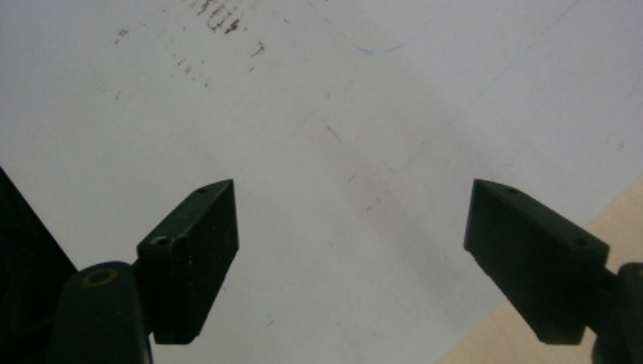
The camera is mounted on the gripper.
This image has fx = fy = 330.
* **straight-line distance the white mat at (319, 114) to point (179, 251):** 0.22m
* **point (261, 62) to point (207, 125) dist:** 0.07m
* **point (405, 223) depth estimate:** 0.25m
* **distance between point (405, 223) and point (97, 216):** 0.26m
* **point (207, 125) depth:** 0.28m
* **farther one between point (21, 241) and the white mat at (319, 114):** Point (21, 241)
